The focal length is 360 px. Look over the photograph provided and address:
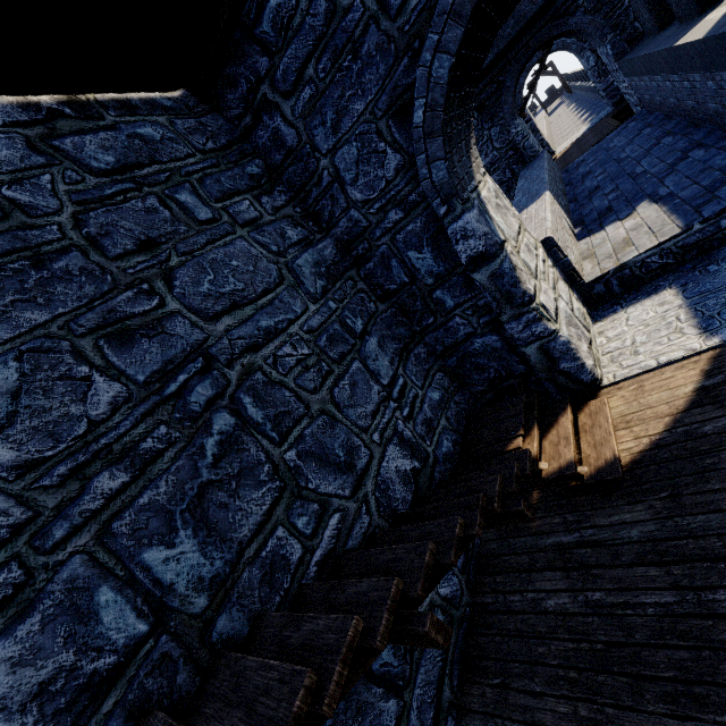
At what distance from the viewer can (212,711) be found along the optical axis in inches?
70.5

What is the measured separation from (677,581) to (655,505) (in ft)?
2.13

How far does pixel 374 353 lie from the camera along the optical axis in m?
4.41

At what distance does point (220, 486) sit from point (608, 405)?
417 cm

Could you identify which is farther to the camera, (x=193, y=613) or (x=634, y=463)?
(x=634, y=463)

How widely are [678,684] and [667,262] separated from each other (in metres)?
5.25

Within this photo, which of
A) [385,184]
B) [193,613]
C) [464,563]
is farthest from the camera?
[385,184]

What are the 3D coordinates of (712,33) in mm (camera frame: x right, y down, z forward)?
(4700, -4426, 4875)

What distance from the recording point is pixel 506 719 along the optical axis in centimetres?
277

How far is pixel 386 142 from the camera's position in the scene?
394 cm

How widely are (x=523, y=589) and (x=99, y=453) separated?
3.70 metres

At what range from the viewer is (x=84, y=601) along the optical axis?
6.25 ft

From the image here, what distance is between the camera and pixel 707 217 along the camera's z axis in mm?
4867

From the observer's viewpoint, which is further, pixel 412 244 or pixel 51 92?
pixel 412 244

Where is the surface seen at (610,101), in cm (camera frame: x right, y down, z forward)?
(1178, -1243, 1725)

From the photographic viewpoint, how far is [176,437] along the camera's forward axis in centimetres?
254

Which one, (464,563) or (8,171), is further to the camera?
(464,563)

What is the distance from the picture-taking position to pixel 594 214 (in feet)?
25.6

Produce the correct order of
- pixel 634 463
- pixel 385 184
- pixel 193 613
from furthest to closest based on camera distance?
pixel 385 184
pixel 634 463
pixel 193 613

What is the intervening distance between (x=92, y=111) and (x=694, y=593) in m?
6.16

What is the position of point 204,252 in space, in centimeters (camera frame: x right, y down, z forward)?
(-148, -103, 340)

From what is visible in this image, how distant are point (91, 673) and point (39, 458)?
1132 mm

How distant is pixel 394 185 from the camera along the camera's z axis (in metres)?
4.16
